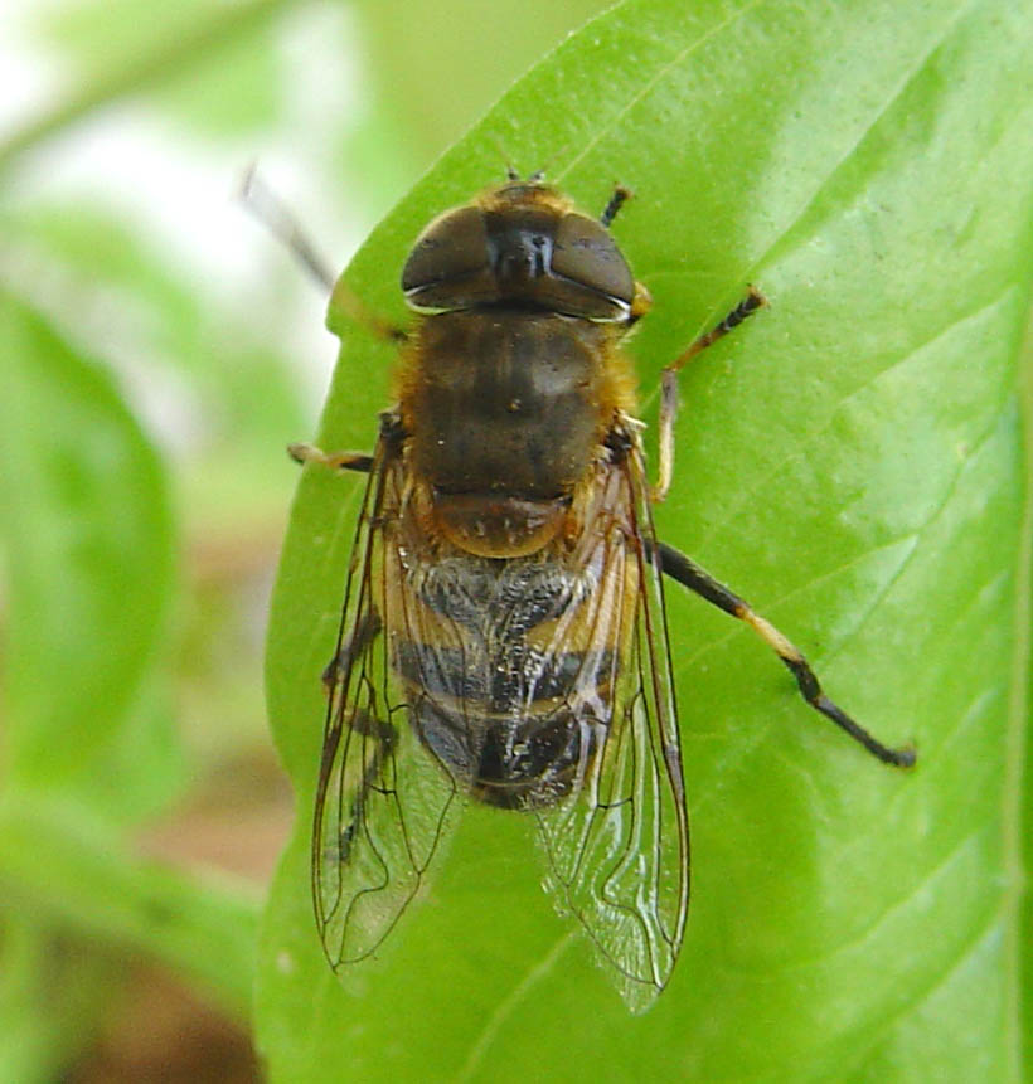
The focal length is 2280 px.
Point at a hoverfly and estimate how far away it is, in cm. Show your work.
Pixel: (520, 592)
Edge pixels: (520, 183), (627, 1001)
Span in pixels = sqrt((627 - 520)**2 + (1001 - 183)**2) = 825 px
Actual span ~ 1.6 cm
Distance = focal length * actual span / span in pixels = 2280 * 1.6 / 825 = 4.4 cm
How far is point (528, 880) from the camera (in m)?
0.042
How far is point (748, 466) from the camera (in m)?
0.040
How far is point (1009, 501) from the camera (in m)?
0.041
